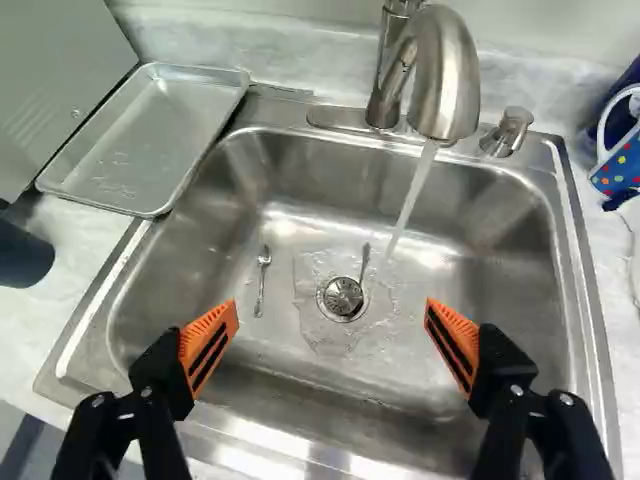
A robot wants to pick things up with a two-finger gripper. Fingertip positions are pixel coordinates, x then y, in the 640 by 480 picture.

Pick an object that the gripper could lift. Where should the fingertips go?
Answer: [[488, 120], [526, 140]]

